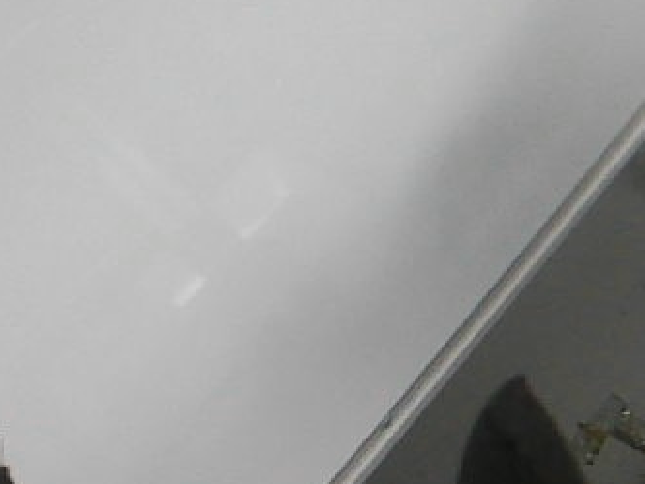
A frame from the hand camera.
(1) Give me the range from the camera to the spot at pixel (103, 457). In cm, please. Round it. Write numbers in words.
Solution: Thirty-seven centimetres.
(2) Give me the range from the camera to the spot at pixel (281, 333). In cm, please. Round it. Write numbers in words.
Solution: Forty-one centimetres.
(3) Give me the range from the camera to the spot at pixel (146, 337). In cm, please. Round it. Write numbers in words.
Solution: Thirty-seven centimetres.
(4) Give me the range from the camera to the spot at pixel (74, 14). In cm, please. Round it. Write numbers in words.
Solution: Thirty-two centimetres.
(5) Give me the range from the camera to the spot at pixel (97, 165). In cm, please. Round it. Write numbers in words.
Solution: Thirty-four centimetres.
